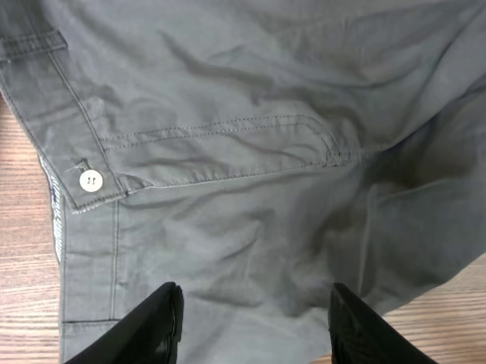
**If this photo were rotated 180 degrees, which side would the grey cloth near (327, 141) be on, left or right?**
Left

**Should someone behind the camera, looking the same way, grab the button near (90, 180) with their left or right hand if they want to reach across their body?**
Right

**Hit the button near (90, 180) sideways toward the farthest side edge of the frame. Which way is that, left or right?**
Right

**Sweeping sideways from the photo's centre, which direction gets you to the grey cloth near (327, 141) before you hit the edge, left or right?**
Right

